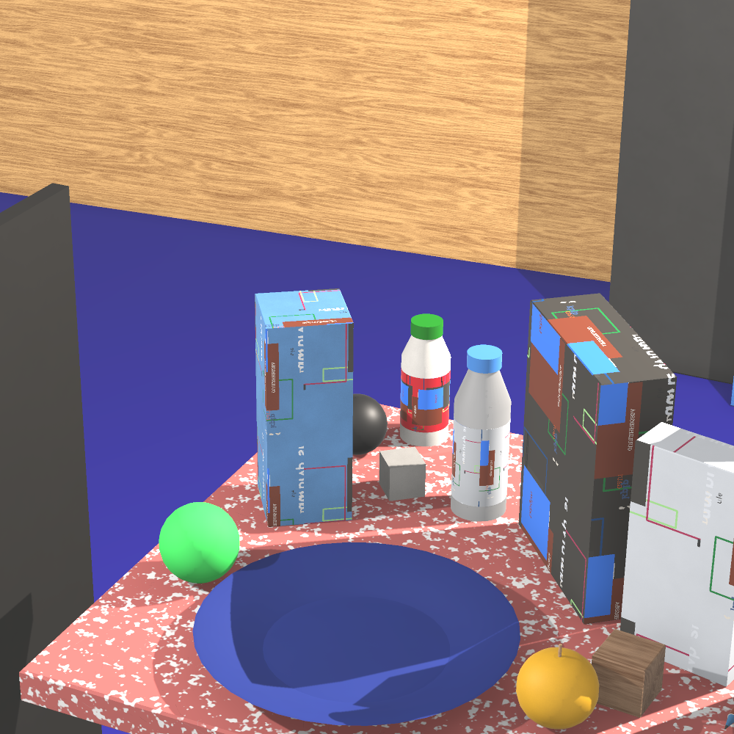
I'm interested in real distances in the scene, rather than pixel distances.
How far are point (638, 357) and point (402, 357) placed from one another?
349 millimetres

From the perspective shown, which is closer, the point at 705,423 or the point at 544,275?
the point at 705,423

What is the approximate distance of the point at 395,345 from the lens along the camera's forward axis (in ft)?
12.49

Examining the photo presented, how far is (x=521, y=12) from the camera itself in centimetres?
392.2

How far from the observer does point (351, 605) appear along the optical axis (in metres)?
1.57

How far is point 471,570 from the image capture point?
62.26 inches

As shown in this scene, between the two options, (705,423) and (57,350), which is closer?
(57,350)

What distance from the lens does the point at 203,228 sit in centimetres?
434.9

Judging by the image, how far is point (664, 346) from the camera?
3691 mm

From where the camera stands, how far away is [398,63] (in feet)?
13.32

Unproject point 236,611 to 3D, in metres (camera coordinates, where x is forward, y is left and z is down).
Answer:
(1.539, 0.104, 0.195)

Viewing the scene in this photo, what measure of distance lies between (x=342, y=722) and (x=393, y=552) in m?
0.24

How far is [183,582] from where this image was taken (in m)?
1.60

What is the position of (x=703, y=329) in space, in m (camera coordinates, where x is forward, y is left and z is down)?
(3.643, -0.635, -0.070)

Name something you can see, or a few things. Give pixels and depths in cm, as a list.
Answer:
- box (586, 443): 150.3 cm
- bottle (481, 438): 166.1 cm

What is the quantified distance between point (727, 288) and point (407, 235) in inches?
34.21

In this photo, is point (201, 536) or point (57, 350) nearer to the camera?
point (201, 536)

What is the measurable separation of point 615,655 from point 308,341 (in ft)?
1.23
